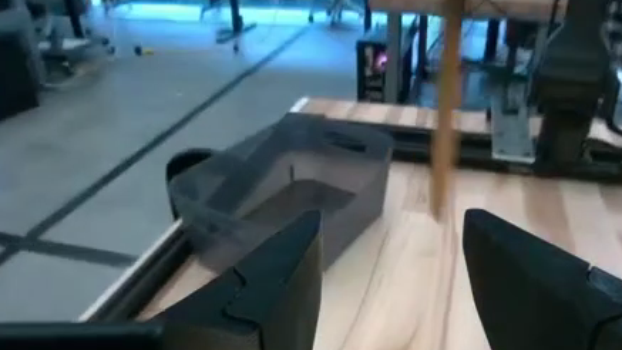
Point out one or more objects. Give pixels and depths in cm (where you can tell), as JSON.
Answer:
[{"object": "blurred gold shaft", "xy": [451, 60]}, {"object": "dark grey bin", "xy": [276, 181], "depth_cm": 55.1}]

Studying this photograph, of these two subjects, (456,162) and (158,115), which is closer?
(456,162)

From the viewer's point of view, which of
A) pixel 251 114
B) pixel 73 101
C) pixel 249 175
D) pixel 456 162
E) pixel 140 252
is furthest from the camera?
pixel 73 101

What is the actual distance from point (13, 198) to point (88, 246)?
0.613 meters

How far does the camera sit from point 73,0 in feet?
12.341

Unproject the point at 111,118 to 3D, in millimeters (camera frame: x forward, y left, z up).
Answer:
(2895, 1202, 346)

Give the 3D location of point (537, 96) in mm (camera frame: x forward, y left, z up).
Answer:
(508, -262, 91)

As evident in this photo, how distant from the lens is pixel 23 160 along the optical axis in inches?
97.92

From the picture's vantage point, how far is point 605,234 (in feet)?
1.440

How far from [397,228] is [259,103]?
2.581 m

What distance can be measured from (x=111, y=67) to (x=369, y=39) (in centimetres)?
231.4

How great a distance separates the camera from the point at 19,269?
173.7 centimetres

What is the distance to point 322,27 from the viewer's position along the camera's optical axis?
4.559 m

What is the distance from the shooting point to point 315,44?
160.86 inches

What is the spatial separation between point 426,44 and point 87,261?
6.542 feet

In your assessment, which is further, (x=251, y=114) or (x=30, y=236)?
(x=251, y=114)

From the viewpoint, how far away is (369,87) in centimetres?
252.3

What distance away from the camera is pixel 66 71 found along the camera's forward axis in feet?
11.728
